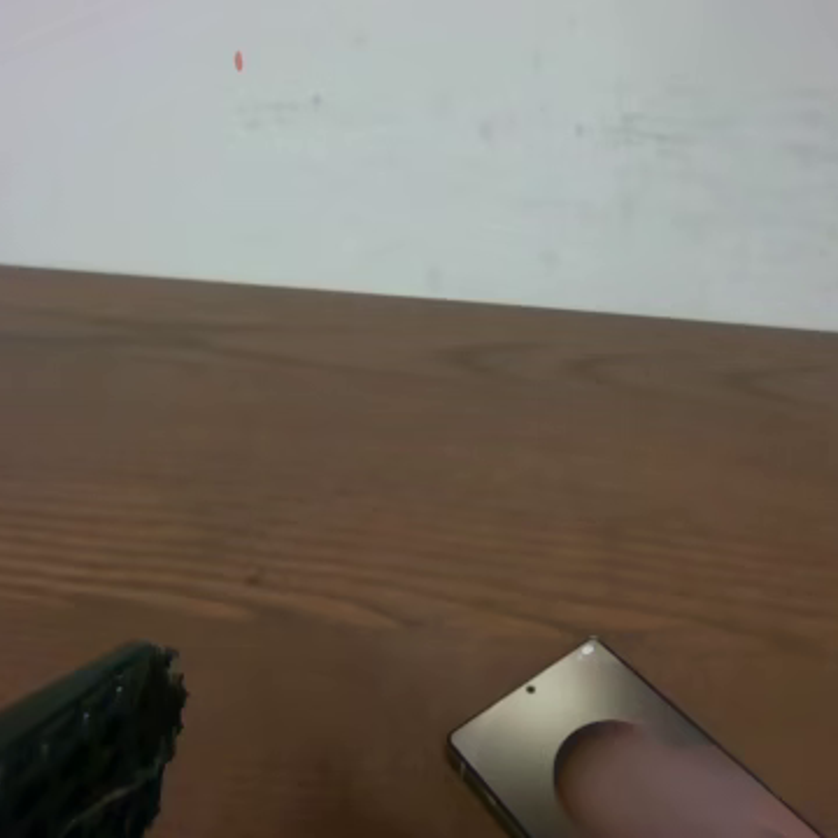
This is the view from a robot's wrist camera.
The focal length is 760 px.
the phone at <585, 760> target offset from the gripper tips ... right: 2.1 cm / down: 15.4 cm / forward: 11.6 cm
